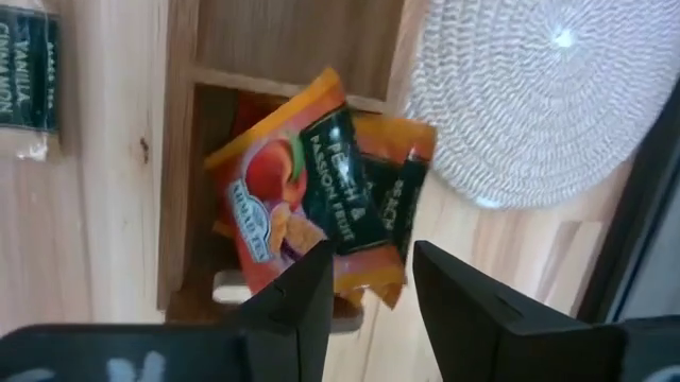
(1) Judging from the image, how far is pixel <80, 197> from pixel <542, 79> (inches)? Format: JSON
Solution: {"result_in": 9.3}
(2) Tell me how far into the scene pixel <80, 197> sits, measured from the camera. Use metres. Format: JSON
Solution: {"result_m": 0.148}
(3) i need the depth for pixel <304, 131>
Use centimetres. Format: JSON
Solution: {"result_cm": 11.1}
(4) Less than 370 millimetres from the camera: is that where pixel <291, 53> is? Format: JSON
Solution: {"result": true}
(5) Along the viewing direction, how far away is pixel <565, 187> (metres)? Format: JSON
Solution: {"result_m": 0.217}
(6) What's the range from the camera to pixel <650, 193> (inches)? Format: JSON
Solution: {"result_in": 9.2}
